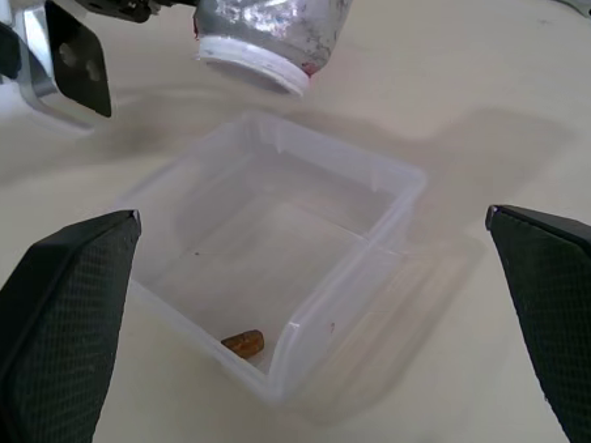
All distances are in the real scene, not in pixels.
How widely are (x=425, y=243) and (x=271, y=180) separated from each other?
9.1 centimetres

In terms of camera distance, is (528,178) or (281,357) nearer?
(281,357)

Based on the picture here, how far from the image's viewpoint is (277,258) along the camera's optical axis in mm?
250

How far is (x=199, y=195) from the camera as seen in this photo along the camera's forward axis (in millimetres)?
284

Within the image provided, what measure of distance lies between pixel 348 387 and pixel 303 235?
84 mm

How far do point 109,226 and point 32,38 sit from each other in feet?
0.398

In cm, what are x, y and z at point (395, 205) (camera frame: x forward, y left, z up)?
(24.6, -4.7, 0.8)

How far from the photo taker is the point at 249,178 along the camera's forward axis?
11.47 inches

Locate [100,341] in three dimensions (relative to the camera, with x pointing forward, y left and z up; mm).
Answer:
(80, 30, -19)

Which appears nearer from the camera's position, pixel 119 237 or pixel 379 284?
pixel 119 237

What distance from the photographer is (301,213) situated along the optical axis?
0.271 m

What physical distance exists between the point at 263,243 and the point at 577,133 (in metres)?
0.200

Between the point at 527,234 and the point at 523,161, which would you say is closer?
the point at 527,234

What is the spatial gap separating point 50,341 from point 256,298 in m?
0.170

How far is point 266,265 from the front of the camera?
0.247 meters

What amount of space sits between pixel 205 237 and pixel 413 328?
0.111 metres

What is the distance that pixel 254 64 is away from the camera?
6.66 inches

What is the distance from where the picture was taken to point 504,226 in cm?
10.1

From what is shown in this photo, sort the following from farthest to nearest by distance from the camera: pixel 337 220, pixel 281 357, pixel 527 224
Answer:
pixel 337 220 → pixel 281 357 → pixel 527 224

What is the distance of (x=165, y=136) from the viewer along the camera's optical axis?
32.2cm

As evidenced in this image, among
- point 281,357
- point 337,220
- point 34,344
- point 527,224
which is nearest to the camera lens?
point 34,344

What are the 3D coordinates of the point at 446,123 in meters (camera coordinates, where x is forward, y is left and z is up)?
(0.322, -0.094, 0.062)

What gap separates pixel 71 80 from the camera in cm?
18.4
